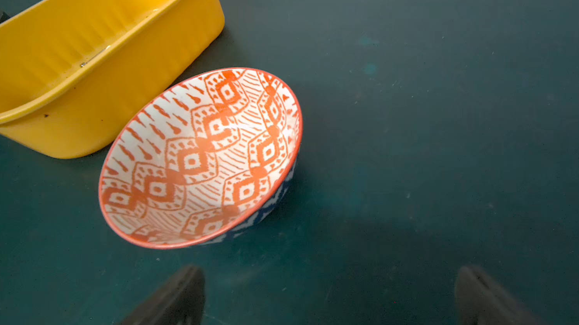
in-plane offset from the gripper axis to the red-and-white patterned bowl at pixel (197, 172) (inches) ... left by 3.7, then down by 0.8
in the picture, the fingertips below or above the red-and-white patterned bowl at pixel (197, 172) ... below
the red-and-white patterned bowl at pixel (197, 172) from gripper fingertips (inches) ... 5.4
